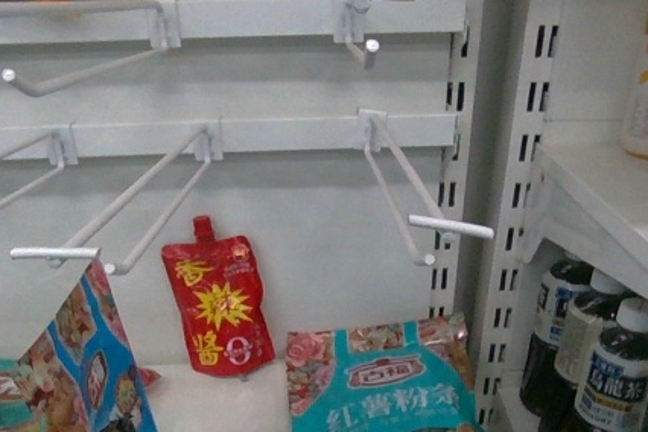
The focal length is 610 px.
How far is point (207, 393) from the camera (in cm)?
65.1
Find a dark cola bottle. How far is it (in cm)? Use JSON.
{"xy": [569, 276], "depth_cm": 61.2}
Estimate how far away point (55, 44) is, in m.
0.513
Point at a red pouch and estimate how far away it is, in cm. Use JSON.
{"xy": [218, 288], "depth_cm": 63.9}
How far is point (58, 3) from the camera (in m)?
0.455
